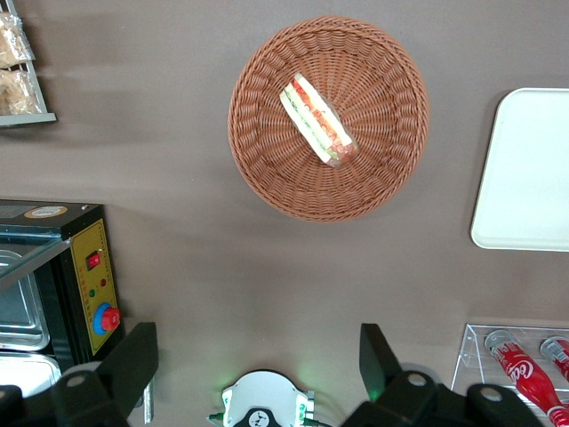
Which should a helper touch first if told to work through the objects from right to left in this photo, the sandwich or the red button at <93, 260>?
the sandwich
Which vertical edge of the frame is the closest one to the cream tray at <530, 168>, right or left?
right
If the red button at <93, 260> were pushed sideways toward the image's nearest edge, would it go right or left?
left
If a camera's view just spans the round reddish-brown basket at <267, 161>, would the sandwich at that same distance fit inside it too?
yes
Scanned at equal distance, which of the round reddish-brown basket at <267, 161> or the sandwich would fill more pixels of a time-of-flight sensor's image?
the round reddish-brown basket
